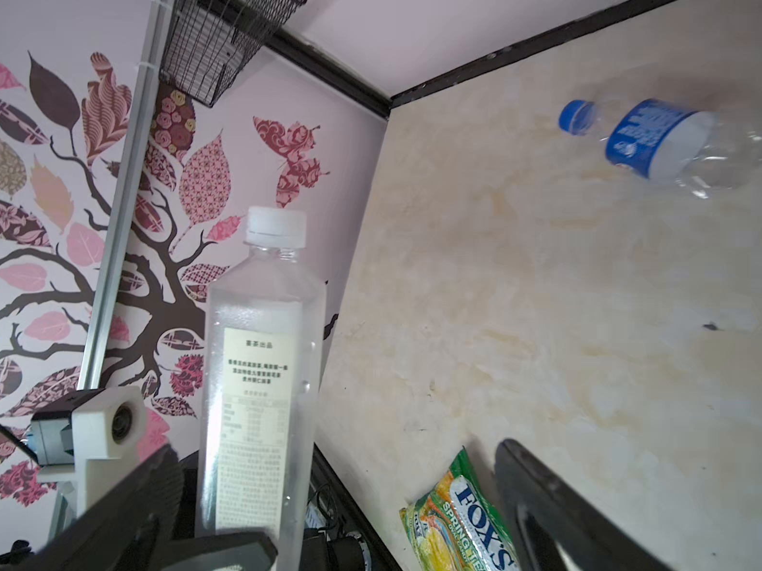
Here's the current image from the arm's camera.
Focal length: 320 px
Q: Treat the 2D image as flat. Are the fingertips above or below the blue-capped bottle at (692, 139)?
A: below
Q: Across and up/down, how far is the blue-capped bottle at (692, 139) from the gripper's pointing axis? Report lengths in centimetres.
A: 28.5 centimetres to the right / 6.2 centimetres up
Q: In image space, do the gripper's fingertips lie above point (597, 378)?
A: no
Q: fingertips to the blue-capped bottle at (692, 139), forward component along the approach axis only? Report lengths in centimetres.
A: ~20.9 centimetres
